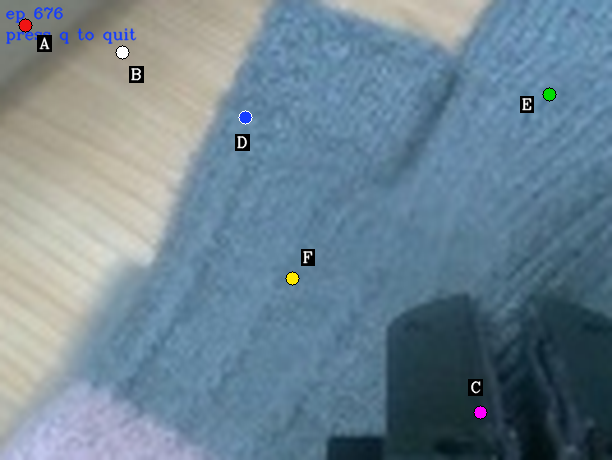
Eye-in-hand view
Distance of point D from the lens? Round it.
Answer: 15 centimeters
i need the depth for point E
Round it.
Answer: 13 centimeters
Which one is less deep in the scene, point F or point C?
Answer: Point C
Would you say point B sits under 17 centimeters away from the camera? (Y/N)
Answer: N
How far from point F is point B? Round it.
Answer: 23 centimeters
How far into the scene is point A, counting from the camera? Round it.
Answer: 33 centimeters
